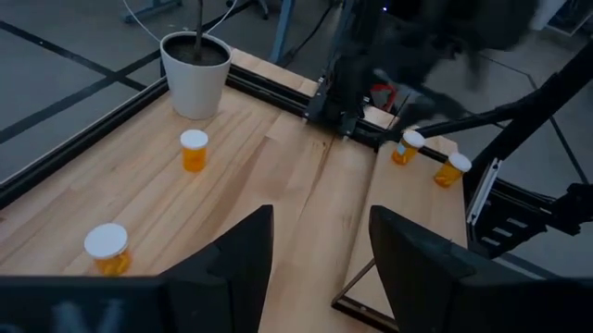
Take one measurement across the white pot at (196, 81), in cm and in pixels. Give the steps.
Real size ≈ 11.3 cm
Edges: (167, 75), (226, 75)
Apparent size = 226 − 167 = 59 px
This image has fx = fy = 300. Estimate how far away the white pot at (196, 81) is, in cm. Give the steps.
Depth = focal length × real size / apparent size = 300 × 11.3 / 59 = 57.5 cm
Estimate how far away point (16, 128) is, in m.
1.54
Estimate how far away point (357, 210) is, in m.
0.59
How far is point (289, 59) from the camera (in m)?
2.73
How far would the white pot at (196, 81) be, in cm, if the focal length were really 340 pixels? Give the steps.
Depth = focal length × real size / apparent size = 340 × 11.3 / 59 = 65.1 cm
